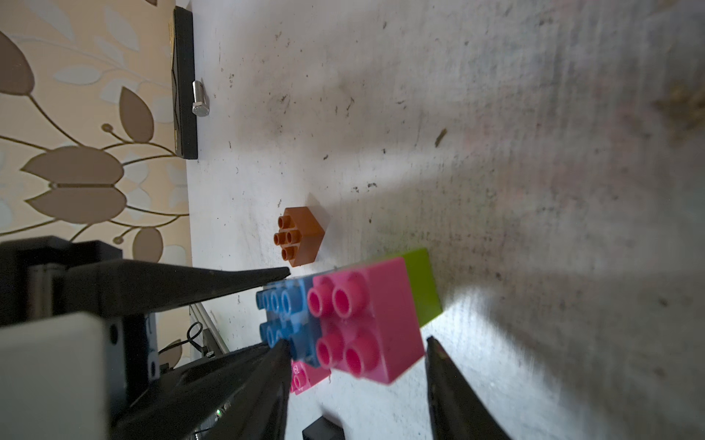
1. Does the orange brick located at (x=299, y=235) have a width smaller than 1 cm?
nope
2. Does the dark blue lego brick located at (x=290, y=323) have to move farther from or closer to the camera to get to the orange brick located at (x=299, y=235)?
farther
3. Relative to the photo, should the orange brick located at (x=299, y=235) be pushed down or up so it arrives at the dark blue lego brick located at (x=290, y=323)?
down
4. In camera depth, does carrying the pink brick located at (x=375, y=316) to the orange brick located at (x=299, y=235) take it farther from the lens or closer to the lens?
farther
